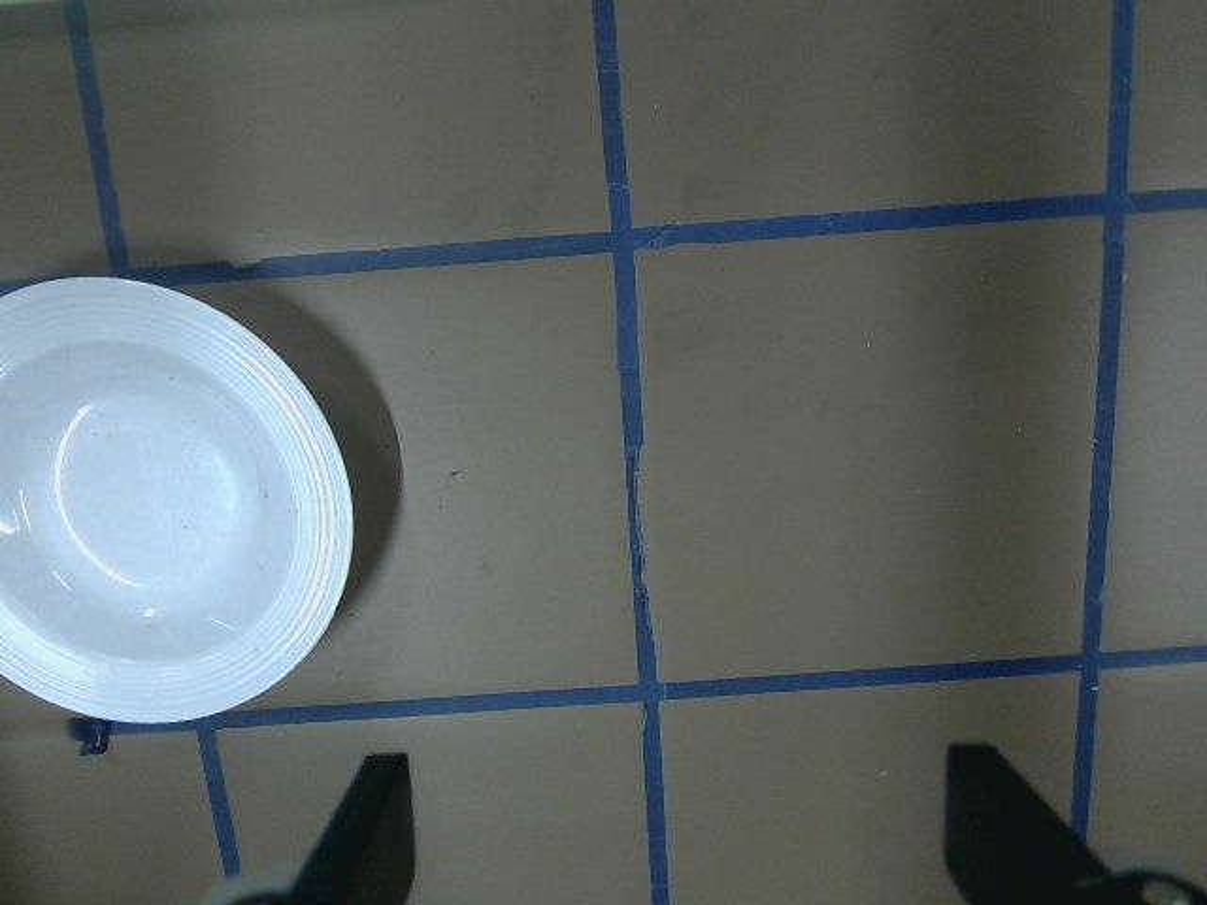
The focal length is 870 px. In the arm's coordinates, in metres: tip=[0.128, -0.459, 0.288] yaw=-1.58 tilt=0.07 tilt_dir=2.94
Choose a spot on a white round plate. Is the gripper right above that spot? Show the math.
White round plate: at (178, 500)
Where the gripper would land: (640, 475)
Gap right in the image ≈ -0.234 m
Gap up in the image ≈ -0.009 m
Image right, in the arm's axes = (cos(yaw), sin(yaw)) = (cos(-1.58), sin(-1.58)) = (-0.009, -1.000)
Image up, in the arm's axes = (-sin(yaw), cos(yaw)) = (1.000, -0.009)
Move = gap right · image right + gap up · image up = -0.234 · (-0.009, -1.000) + (-0.009) · (1.000, -0.009) = (-0.007, 0.234) m
New position = tip + move = (0.128, -0.459) + (-0.007, 0.234) = (0.121, -0.225) m
Distance to move = √((-0.007)² + 0.234²) = 0.234 m
Lined up (within 0.02 m)? 0.234 ≥ 0.02, so no
